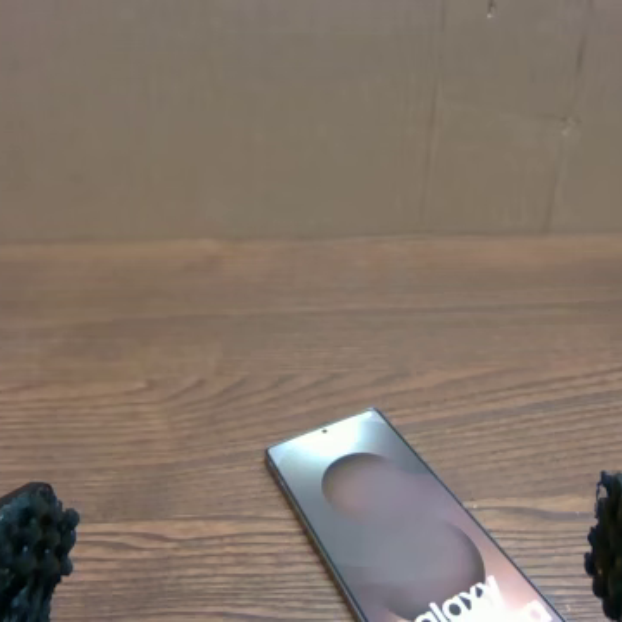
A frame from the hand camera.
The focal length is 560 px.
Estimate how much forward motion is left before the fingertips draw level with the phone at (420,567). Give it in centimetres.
11.4
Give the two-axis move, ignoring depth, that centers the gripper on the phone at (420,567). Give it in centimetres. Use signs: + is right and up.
(+4.1, -15.3)
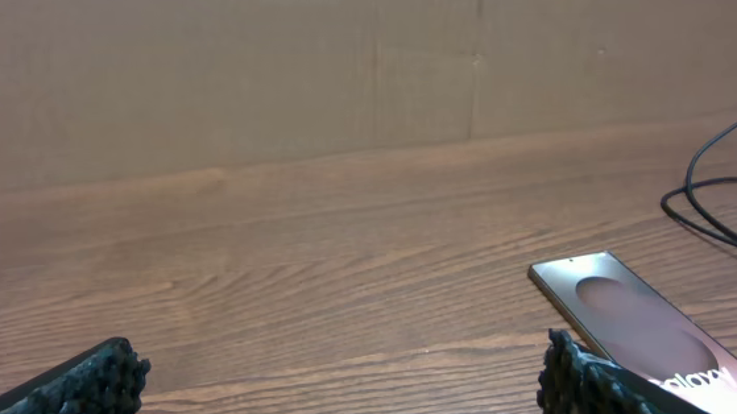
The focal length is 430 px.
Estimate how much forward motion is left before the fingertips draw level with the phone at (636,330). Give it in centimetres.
16.7
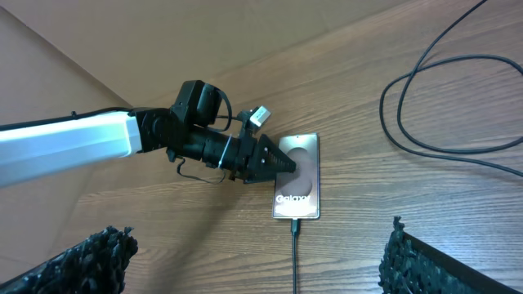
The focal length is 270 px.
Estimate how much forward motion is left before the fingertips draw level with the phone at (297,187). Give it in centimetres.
32.5
